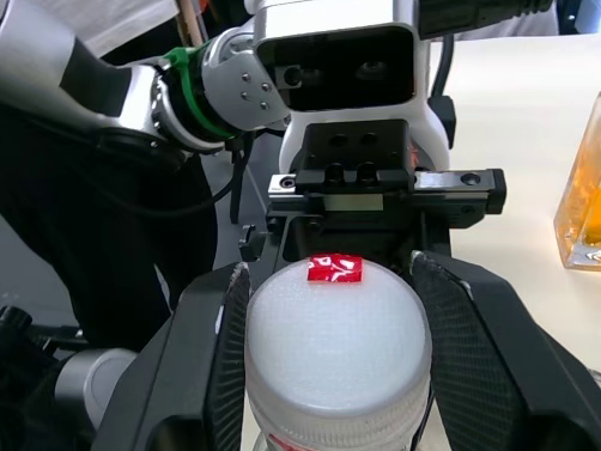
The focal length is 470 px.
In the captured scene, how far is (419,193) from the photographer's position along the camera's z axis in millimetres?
144

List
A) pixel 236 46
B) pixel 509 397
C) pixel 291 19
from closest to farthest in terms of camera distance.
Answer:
pixel 509 397 → pixel 291 19 → pixel 236 46

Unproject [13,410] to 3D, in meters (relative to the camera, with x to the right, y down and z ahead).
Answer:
(-0.247, 0.160, 0.388)

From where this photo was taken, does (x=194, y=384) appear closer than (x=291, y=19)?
Yes

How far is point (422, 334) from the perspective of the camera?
0.08 meters

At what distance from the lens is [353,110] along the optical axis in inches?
5.77

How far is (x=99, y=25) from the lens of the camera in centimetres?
53.9

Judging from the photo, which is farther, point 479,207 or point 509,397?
point 479,207

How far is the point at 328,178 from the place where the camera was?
0.475 feet

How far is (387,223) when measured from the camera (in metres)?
0.15

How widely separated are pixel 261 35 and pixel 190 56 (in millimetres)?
173

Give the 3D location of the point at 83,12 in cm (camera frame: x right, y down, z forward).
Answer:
(-24.4, -23.9, 52.3)

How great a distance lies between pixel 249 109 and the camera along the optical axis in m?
0.26

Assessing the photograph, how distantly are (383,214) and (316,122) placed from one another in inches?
1.49

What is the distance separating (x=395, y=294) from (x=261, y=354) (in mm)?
28

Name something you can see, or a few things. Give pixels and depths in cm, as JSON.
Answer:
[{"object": "white cap", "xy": [339, 339], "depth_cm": 8.5}]

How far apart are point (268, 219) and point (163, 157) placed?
184 mm

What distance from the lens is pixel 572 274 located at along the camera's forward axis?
0.34m
